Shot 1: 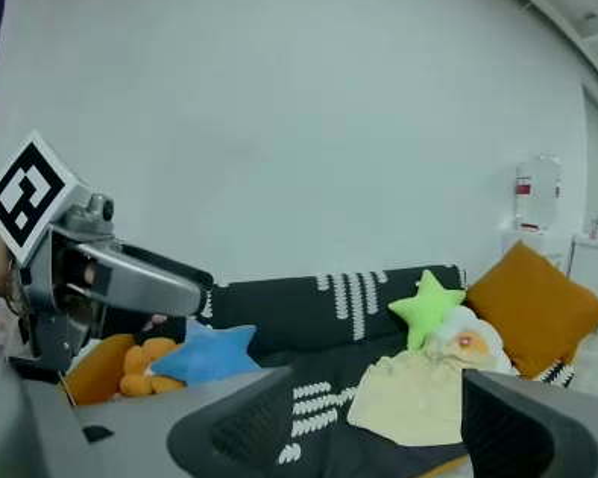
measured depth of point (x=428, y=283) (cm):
88
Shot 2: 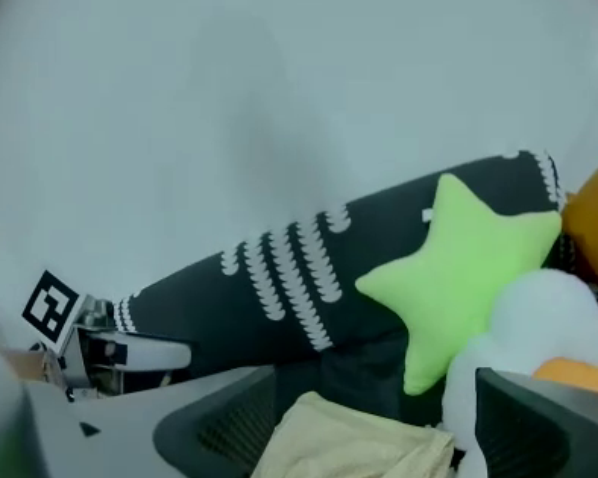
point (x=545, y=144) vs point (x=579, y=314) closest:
point (x=579, y=314)
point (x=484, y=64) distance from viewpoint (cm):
31
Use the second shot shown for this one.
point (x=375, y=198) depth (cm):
44
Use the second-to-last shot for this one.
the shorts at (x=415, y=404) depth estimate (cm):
49
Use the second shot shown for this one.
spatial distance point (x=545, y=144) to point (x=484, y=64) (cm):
24
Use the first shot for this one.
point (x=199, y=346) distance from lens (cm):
72
